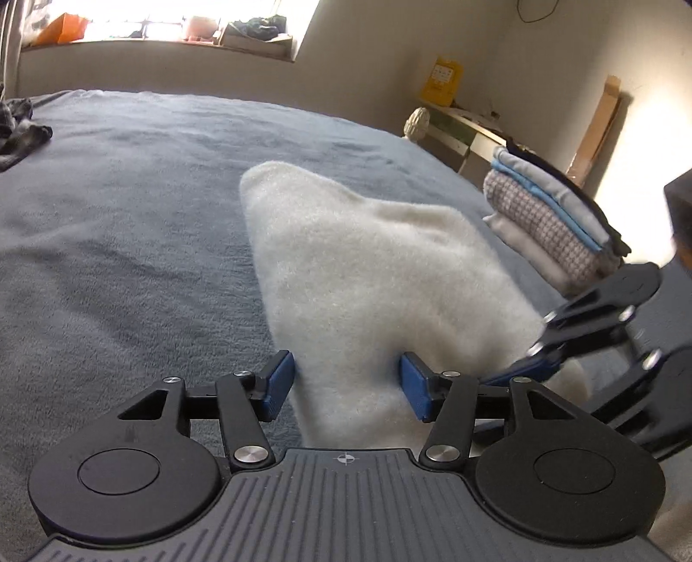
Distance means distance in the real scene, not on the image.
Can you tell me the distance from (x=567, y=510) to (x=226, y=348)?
0.616ft

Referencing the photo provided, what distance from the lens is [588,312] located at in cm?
16.0

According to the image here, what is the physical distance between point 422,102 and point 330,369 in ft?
6.07

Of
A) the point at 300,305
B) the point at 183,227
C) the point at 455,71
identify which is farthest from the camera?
the point at 455,71

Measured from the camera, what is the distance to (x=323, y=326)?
14.7 cm

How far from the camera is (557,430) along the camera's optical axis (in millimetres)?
61

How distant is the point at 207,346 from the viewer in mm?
181

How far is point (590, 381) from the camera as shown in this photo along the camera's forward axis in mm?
293

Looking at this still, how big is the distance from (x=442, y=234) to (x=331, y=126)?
652mm

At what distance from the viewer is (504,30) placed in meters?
1.43

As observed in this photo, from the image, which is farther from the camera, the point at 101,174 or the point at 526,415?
the point at 101,174

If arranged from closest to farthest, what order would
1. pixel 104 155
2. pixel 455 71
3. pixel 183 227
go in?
1. pixel 183 227
2. pixel 104 155
3. pixel 455 71

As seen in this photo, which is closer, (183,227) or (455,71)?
(183,227)

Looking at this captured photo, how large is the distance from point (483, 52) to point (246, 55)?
1.41 metres

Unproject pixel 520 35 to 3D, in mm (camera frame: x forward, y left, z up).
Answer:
(1381, -1096, 1588)

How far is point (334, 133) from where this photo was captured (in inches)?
27.96

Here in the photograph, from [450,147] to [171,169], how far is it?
1.45m

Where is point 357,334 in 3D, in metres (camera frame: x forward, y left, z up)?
(0.146, -0.004, -0.022)

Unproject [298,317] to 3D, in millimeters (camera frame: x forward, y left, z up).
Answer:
(153, 24, -15)

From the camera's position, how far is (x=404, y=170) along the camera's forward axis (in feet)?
2.17

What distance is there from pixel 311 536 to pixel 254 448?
0.088 feet

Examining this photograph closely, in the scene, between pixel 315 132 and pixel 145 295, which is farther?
pixel 315 132

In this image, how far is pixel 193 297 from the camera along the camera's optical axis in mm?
204
